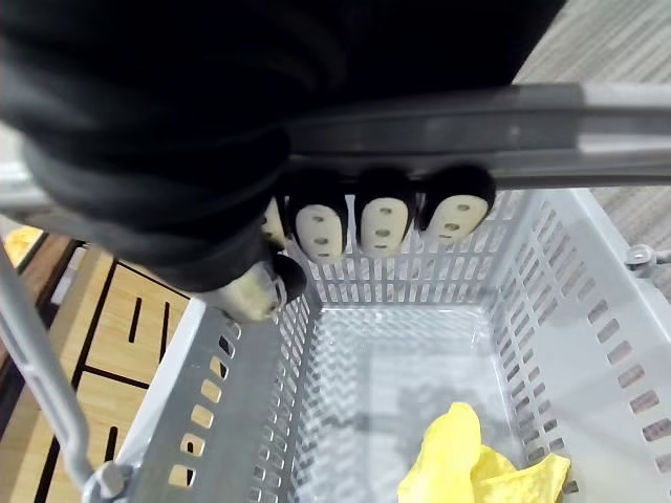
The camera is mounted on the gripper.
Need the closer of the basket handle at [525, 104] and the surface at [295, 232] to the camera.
The basket handle at [525, 104]
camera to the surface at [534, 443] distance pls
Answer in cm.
26.9cm
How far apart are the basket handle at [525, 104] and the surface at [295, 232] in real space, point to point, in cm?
6.3cm
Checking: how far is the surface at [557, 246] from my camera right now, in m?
0.239m
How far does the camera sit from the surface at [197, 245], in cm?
6.2cm
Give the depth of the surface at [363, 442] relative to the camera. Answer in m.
0.317m
